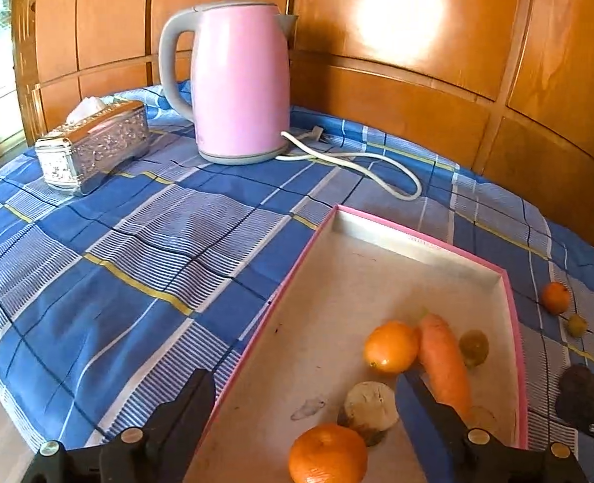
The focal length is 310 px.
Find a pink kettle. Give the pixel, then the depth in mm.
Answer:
[239, 82], 367 mm

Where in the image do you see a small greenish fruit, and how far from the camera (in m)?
(474, 346), 0.194 m

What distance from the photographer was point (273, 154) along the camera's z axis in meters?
0.445

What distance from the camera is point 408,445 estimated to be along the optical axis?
14.9 centimetres

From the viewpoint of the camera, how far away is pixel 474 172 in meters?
0.489

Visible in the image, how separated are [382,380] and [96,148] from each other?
459 millimetres

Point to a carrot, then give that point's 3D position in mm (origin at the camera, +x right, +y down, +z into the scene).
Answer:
(444, 363), at (94, 74, 166)

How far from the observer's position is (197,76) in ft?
1.208

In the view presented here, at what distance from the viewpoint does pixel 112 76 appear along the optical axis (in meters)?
0.679

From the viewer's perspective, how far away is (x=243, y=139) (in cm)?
41.3

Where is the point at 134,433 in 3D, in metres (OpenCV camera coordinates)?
(-0.046, 0.050, 0.063)

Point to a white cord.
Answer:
(357,162)

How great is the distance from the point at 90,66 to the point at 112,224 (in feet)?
2.593

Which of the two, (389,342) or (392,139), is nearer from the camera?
(389,342)

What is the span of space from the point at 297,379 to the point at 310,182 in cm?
27.1

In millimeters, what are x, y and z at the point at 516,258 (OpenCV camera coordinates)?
(291, 11, 334)

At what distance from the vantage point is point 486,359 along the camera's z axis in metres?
0.205

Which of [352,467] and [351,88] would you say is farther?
[351,88]

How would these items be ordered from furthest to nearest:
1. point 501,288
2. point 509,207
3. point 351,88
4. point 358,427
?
point 351,88 > point 509,207 > point 501,288 > point 358,427

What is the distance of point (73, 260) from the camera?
0.855 ft

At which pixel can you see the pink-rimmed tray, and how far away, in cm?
[407,243], 28.8 cm

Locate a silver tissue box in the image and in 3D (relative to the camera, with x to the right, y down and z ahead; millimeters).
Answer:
(94,145), at (-289, -151, 361)
